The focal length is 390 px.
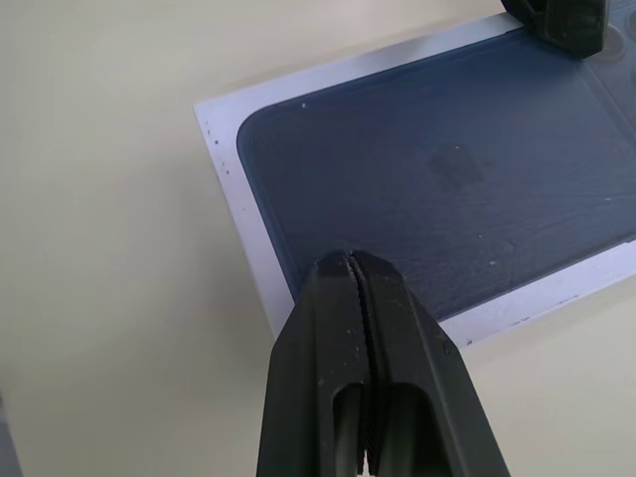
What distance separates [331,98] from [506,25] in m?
0.070

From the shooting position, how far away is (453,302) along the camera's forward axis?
100mm

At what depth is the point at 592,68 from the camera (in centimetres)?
12.5

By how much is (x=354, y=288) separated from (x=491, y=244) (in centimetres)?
4.9

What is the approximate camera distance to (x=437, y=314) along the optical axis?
0.328 feet

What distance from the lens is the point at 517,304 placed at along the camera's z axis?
0.099 m

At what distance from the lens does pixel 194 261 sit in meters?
0.126

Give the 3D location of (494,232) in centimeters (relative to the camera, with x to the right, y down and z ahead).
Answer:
(4.8, -0.2, 10.4)

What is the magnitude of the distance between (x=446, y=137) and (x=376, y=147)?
21mm

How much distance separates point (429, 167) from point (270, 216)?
0.151ft

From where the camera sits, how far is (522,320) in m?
0.098

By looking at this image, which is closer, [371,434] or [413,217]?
[371,434]

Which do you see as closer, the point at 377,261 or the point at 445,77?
the point at 377,261

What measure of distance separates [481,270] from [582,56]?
85mm

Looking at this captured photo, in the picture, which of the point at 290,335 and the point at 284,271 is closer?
the point at 290,335

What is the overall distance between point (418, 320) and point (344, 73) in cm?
8.4

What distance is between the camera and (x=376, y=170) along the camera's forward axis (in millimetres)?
108

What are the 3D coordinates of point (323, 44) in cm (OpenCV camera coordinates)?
(0.4, -8.1, 16.2)

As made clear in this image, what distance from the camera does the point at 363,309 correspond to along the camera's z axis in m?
0.071

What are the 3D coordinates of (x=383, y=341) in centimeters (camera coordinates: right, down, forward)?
(1.1, 1.7, 6.3)

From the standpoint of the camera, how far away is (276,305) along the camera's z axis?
0.324ft
